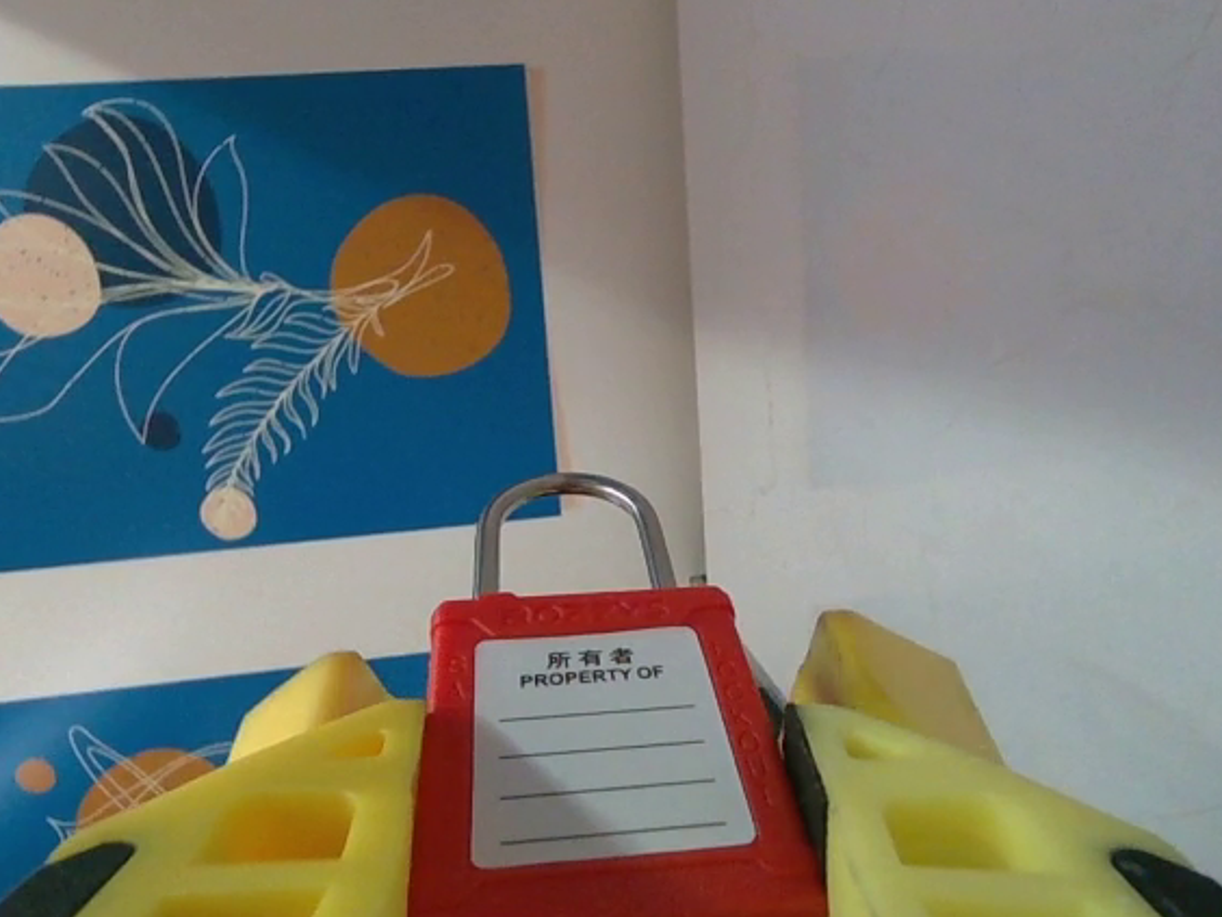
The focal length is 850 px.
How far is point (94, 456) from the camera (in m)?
0.756
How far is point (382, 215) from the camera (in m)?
0.749
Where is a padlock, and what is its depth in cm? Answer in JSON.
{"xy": [609, 818], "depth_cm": 7.9}
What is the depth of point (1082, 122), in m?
0.252
